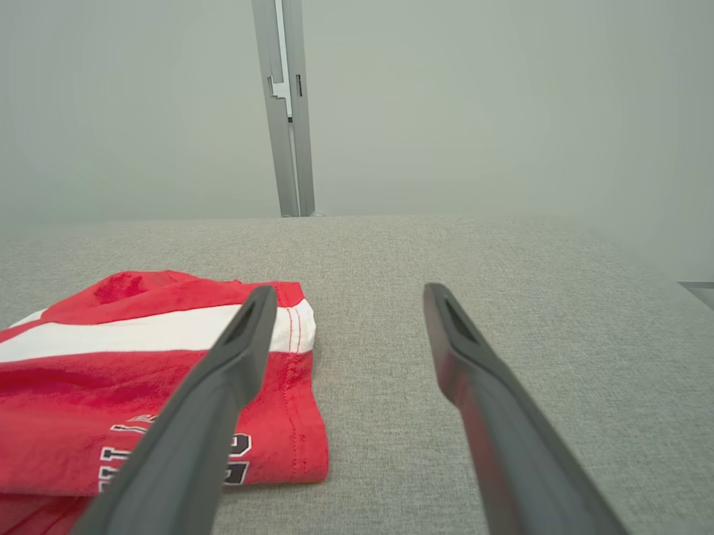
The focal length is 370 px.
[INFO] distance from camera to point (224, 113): 66.0 centimetres
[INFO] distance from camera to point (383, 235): 41.1 centimetres
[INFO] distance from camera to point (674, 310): 31.3 centimetres
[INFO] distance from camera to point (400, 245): 38.9 centimetres
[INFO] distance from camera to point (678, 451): 20.6 centimetres
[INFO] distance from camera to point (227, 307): 22.8 centimetres
